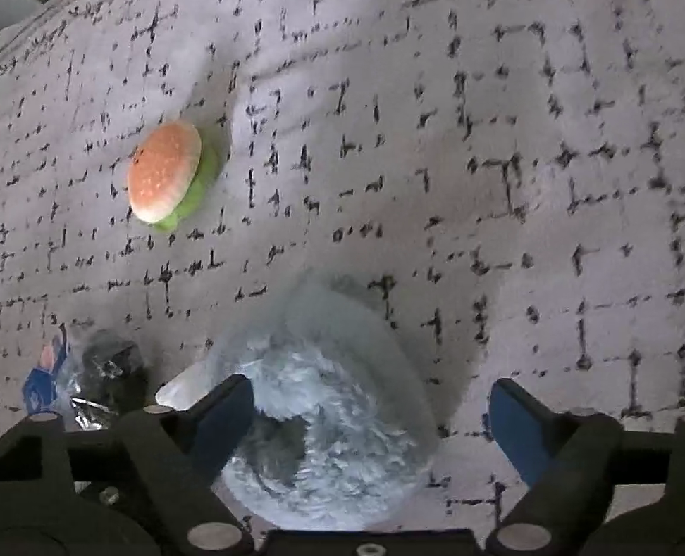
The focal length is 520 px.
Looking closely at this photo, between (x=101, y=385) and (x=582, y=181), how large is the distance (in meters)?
0.250

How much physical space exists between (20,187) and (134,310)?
0.651 feet

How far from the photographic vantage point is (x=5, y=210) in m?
0.394

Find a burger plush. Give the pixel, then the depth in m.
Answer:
(166,181), 0.265 m

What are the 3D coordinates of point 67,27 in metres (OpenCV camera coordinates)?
(-0.257, -0.227, 0.397)

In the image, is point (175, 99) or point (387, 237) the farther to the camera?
point (175, 99)

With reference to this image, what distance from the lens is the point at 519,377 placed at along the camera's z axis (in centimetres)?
18.8

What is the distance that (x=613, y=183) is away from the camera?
18.6 cm

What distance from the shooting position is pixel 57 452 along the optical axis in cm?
7.4

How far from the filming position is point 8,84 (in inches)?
17.34

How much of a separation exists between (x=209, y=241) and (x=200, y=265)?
0.014 m

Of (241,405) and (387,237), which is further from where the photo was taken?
(387,237)

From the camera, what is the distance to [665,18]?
0.615ft

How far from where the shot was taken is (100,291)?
31.9 cm

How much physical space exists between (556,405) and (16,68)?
1.826 feet

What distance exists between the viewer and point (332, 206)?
0.237 m

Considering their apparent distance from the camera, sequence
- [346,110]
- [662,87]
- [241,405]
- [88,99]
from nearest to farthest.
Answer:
[241,405] → [662,87] → [346,110] → [88,99]

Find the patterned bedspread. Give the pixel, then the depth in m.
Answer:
[497,111], 0.210 m

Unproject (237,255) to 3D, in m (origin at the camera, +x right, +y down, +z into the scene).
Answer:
(-0.053, -0.011, 0.265)
